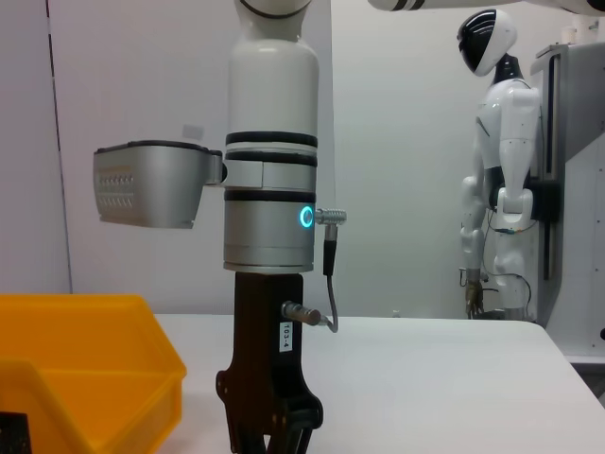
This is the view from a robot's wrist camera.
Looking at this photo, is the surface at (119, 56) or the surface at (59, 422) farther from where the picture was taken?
the surface at (119, 56)
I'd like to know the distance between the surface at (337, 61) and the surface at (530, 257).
1.054 m
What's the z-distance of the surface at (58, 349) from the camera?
0.457 m
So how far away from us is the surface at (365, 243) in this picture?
2.350 m
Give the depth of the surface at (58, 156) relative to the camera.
0.828 m
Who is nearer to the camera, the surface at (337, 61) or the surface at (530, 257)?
the surface at (530, 257)
